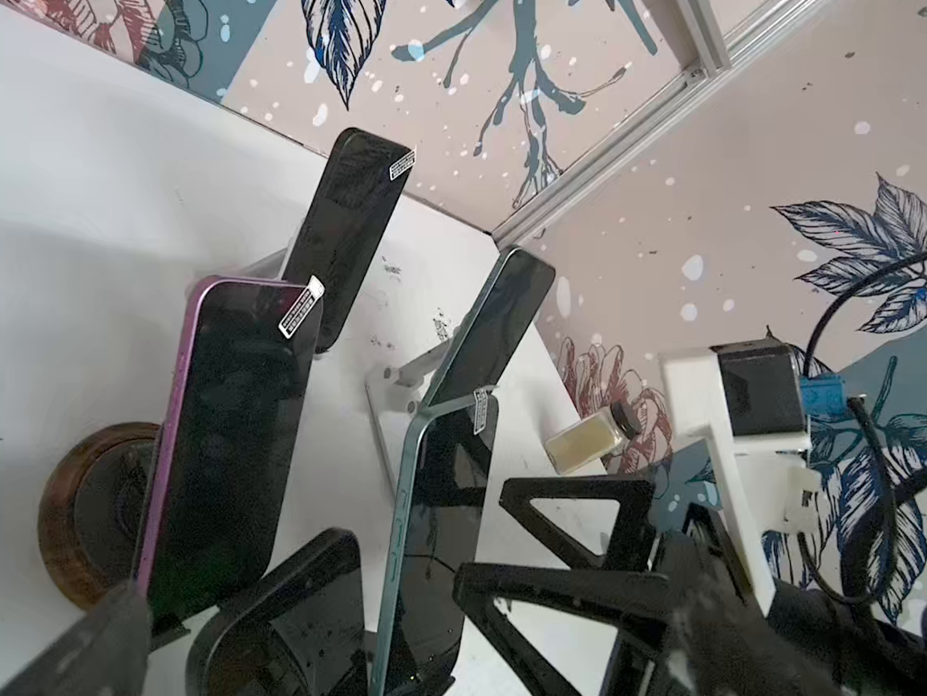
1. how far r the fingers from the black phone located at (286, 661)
4.0 inches
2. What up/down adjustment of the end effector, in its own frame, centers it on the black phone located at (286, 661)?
down by 3.3 inches
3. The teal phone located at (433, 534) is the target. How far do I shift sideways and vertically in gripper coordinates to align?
right by 0.4 inches, down by 4.1 inches
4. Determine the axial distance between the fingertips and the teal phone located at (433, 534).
4.1 inches
